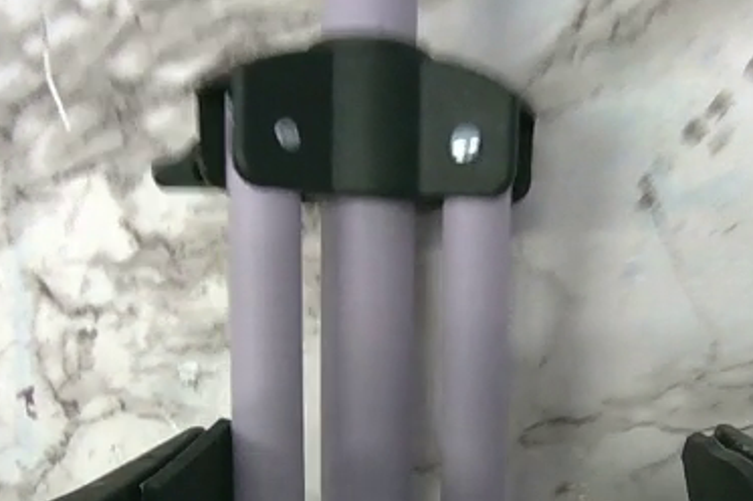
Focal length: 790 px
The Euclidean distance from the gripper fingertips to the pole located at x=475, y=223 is 1.7in.
